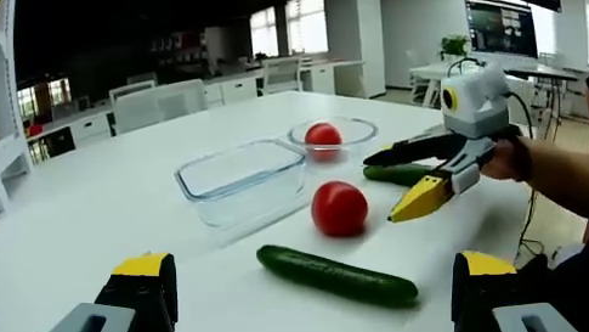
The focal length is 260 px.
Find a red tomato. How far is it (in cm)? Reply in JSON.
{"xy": [338, 208], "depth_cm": 27.9}
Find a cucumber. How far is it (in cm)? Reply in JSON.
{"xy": [362, 285], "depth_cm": 19.1}
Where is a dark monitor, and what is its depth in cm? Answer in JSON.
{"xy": [500, 26], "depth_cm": 71.0}
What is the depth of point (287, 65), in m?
2.86
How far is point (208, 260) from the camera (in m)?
0.26
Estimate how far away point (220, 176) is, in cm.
41.2
